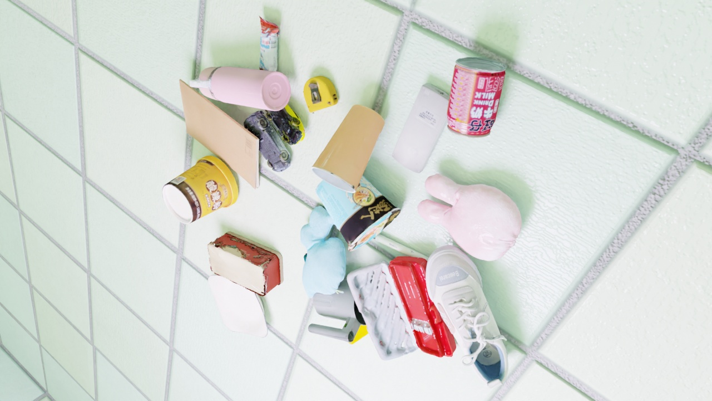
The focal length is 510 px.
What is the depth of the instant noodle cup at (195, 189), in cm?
106.3
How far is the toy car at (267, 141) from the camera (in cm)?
95.7
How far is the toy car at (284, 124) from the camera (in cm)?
91.4
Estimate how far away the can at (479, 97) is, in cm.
68.5
